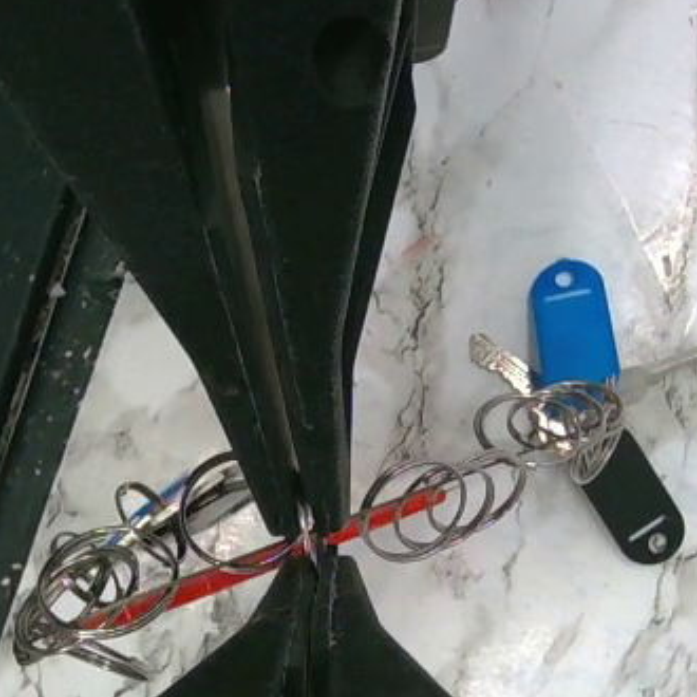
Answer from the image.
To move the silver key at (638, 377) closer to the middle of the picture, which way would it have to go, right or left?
left

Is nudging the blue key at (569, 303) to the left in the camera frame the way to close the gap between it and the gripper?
yes

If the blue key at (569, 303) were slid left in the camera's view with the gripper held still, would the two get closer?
yes

